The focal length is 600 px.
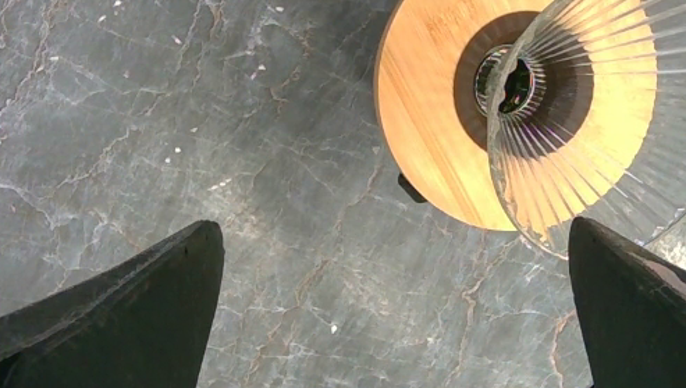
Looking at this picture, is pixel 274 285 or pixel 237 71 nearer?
pixel 237 71

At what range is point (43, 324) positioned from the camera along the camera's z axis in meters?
0.089

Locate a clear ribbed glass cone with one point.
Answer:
(636, 102)

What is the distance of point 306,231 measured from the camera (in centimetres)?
33.8

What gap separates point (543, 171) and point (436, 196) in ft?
0.155

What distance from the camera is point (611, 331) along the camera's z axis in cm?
11.4

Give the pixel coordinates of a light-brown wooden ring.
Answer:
[434,86]

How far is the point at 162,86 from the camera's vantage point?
1.023 feet

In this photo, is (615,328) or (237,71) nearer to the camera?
(615,328)

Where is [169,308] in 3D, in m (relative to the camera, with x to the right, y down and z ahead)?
(-0.033, 0.021, 0.119)

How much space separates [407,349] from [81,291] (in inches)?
11.06

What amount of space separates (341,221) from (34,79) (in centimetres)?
16.9

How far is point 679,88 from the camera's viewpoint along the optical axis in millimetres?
227

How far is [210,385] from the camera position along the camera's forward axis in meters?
0.353

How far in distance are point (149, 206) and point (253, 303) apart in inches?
3.04

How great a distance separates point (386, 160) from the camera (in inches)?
13.12

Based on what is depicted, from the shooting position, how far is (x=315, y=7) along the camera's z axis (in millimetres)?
310

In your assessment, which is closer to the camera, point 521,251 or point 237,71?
point 237,71

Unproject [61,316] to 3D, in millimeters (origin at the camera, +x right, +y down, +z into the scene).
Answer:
(-40, 18, 92)
